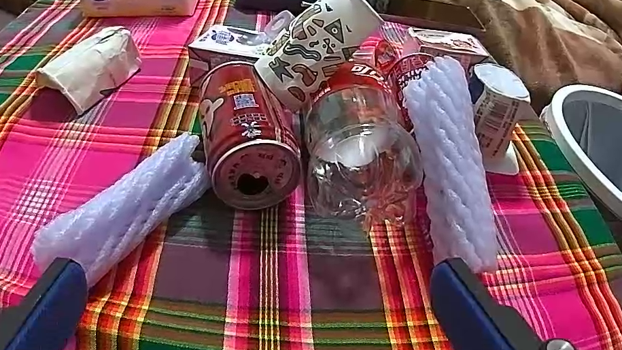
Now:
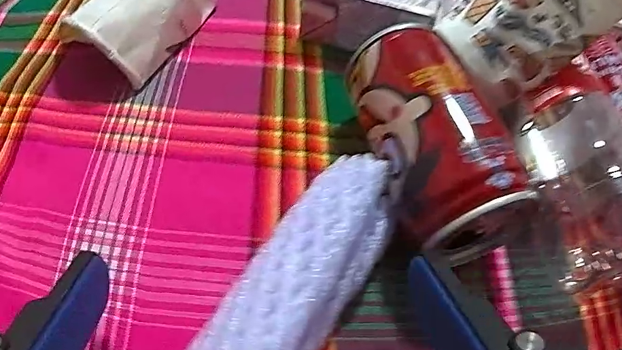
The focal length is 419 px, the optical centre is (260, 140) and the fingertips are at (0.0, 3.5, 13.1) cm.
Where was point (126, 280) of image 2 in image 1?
[51, 208]
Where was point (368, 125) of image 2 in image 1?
[201, 122]
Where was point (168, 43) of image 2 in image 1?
[101, 88]
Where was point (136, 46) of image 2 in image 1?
[79, 88]
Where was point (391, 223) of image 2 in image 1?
[204, 177]
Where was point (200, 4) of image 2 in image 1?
[126, 65]
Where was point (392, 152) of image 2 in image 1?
[203, 132]
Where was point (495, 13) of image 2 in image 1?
[285, 45]
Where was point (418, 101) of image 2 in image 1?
[218, 100]
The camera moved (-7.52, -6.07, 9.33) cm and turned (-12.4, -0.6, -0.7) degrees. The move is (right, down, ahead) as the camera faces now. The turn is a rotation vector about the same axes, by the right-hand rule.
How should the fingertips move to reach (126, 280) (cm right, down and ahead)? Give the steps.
Match in image 1: (51, 208)
Lens distortion: large, but it has little effect on this depth
With the camera's turn undone = (51, 208) rotated by (12.4, 0.6, 0.7) degrees = (58, 114)
Parallax in y = 114 - 280 = -166 px
Pixels from centre = 114 - 140 = -26 px
Depth = (focal length * move down - pixels from centre * move ahead) / parallax = (419 * (-6.07) - (-26) * 9.33) / (-166) = (-2543.33 - (-242.58)) / (-166) = -2300.75 / (-166) = 13.9 cm
Right of the camera: about -4.8 cm
Down from the camera: about 5.0 cm
Offset = (right, down, depth) - fingertips = (-4.8, 5.0, 13.9) - (0.0, 3.5, 13.1) = (-4.8, 1.5, 0.8) cm
Is that point where the fingertips would close? maybe
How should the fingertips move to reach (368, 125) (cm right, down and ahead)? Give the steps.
Match in image 1: (201, 122)
Lens distortion: small
With the camera's turn undone = (201, 122) rotated by (12.4, 0.6, 0.7) degrees = (204, 28)
Parallax in x = 204 - 368 = -164 px
Pixels from centre = 204 - 260 = -56 px
Depth = (focal length * move right - pixels from centre * move ahead) / parallax = (419 * (-7.52) - (-56) * 9.33) / (-164) = (-3150.88 - (-522.48)) / (-164) = -2628.4 / (-164) = 16.0 cm
Right of the camera = (x - centre x) * depth / focal length = (368 - 260) * 16.0 / 419 = 4.1 cm
Down from the camera = (y - centre y) * depth / focal length = (125 - 140) * 16.0 / 419 = -0.6 cm
Offset = (right, down, depth) - fingertips = (4.1, -0.6, 16.0) - (0.0, 3.5, 13.1) = (4.1, -4.1, 2.9) cm
Is that point where the fingertips would close? no
